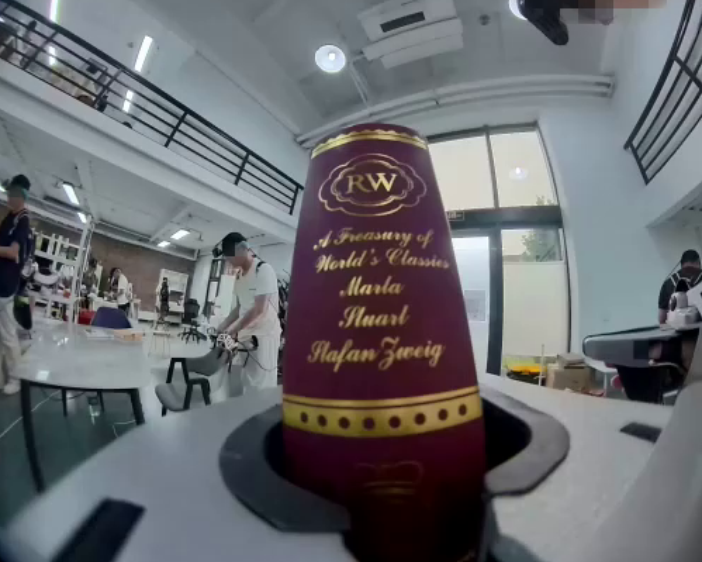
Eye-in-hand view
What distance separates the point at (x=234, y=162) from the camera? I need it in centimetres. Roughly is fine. 315
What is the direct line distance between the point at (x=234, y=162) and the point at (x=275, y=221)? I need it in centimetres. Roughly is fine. 123
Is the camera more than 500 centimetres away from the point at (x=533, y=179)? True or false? False.
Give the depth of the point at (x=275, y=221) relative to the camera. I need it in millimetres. 3785
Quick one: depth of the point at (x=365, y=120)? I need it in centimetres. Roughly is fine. 356
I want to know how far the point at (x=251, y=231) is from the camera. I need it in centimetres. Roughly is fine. 405
